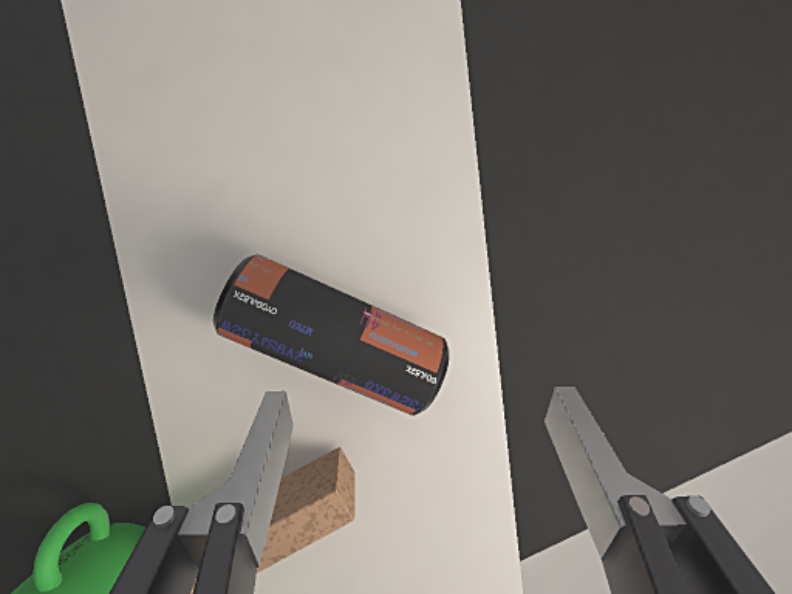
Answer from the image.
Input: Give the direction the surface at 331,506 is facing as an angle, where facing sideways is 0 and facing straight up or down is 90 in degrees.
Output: 90
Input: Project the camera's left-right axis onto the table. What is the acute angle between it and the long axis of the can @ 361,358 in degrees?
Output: 25
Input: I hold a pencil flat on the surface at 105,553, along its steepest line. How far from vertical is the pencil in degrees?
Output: 6
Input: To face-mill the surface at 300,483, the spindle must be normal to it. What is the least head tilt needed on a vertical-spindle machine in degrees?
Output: 90
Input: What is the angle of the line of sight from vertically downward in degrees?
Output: 8
